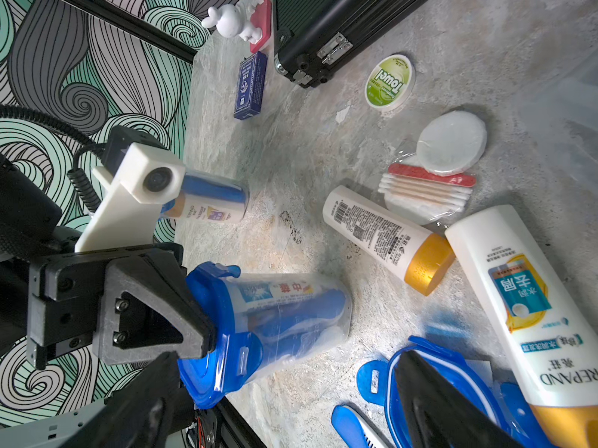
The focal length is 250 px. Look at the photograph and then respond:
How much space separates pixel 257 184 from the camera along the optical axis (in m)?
0.401

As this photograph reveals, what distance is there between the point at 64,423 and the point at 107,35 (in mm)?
769

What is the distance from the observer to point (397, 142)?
24.3 cm

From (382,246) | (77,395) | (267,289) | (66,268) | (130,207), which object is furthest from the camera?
(77,395)

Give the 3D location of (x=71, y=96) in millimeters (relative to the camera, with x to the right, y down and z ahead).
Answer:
(-542, -282, 557)

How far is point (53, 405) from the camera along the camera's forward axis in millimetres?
560

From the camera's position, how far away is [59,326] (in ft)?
0.468

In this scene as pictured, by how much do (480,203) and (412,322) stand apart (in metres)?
0.100

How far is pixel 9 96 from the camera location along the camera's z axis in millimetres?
487

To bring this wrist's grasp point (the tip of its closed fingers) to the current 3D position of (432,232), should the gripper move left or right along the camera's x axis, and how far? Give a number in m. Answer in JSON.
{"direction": "right", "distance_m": 0.108}

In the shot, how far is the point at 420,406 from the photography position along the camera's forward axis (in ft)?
0.280

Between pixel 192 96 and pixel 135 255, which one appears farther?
pixel 192 96

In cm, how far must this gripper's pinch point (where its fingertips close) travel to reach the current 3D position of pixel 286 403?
25.9

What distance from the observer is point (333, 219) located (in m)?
0.255

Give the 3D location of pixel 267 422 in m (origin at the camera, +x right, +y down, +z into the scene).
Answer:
(-0.042, 0.240, 0.326)

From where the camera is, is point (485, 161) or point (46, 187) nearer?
point (485, 161)

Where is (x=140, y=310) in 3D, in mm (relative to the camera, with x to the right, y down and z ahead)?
(-109, 56, 166)

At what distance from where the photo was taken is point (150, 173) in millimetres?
150

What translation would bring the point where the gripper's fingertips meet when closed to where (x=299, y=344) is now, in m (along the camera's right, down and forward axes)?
(0.006, 0.038, 0.103)

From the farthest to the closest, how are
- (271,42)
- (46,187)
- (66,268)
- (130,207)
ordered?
(46,187) → (271,42) → (130,207) → (66,268)

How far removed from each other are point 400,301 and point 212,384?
6.30 inches

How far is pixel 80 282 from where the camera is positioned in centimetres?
14.2

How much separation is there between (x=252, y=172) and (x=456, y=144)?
0.295m

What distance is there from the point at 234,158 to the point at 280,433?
0.401 m

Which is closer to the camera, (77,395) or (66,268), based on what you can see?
(66,268)

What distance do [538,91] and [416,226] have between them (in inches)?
4.38

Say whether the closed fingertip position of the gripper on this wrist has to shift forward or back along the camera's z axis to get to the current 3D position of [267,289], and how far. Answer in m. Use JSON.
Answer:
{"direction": "forward", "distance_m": 0.094}
